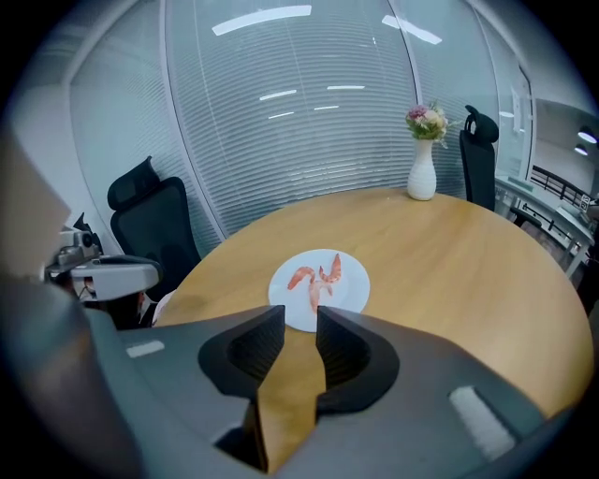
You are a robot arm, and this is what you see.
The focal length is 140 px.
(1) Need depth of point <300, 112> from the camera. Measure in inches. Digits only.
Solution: 17.1
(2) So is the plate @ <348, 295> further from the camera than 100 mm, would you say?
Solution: Yes
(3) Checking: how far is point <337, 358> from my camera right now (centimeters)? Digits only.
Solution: 7.2
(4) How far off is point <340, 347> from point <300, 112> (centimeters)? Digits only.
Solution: 65.5
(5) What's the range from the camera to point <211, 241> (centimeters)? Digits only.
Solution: 70.1
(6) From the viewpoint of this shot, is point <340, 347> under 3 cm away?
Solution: No
